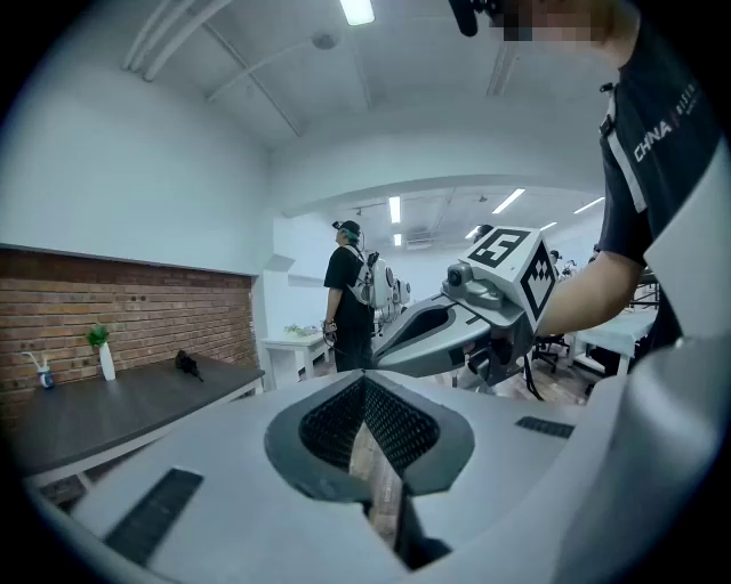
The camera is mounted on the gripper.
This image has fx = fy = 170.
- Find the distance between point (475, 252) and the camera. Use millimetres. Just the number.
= 163
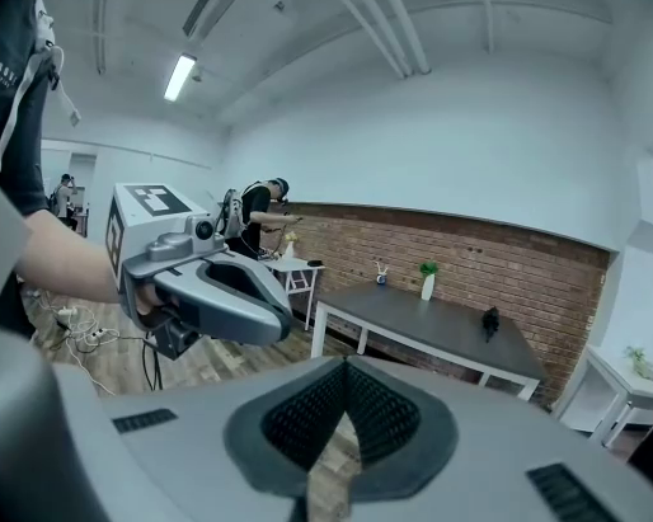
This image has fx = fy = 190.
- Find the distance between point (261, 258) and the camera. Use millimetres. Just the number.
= 1961
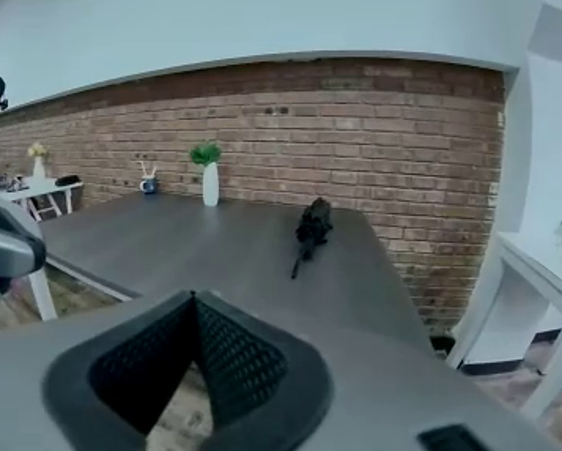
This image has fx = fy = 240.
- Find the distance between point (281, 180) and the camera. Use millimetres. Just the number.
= 1149
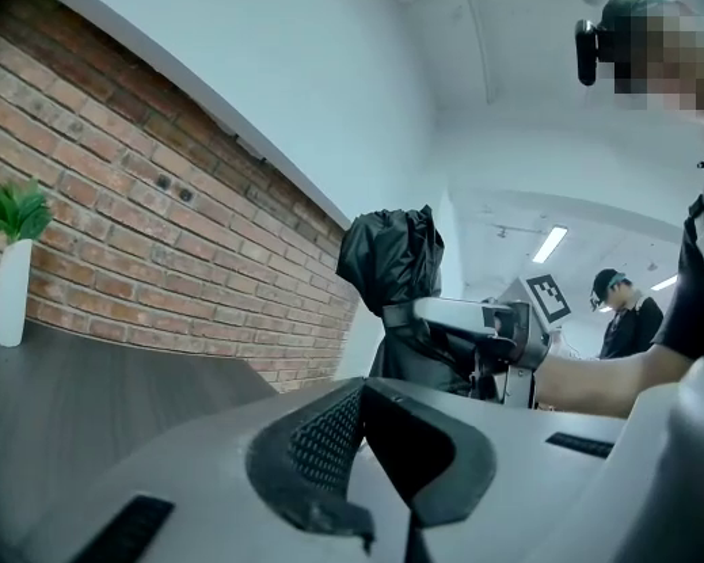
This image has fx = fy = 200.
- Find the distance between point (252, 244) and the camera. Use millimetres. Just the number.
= 681
